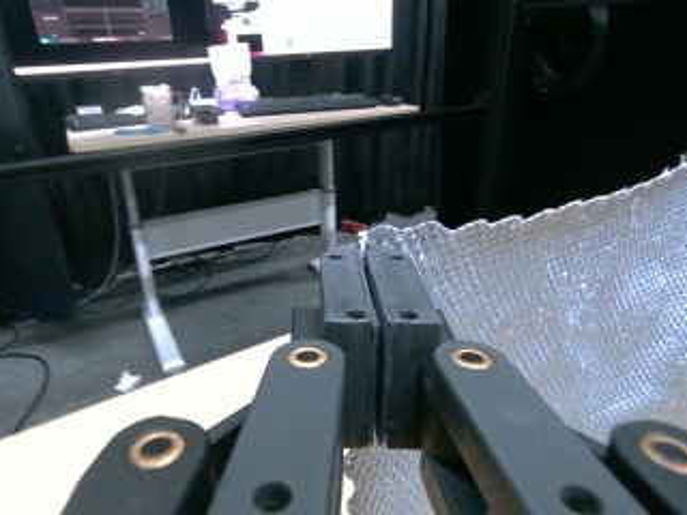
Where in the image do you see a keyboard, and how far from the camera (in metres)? (312, 104), 1.40 meters
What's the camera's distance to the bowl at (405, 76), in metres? not in this picture
